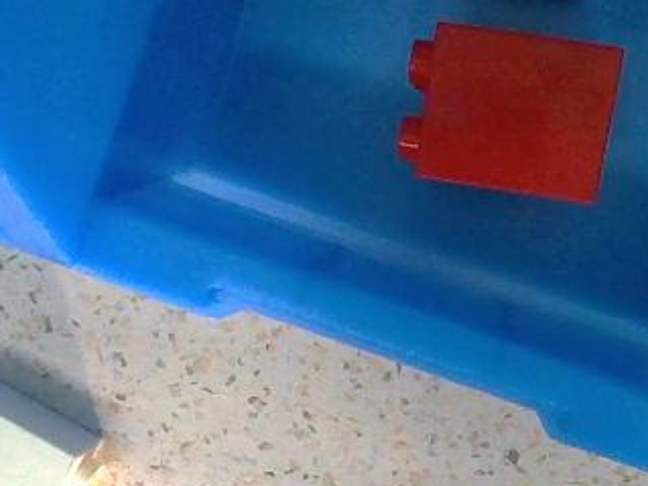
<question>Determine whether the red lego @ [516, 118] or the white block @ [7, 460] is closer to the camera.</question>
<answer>The red lego</answer>
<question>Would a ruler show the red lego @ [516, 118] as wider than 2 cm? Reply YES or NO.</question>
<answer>YES</answer>
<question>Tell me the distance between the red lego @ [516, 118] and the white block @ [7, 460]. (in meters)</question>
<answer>0.157 m</answer>
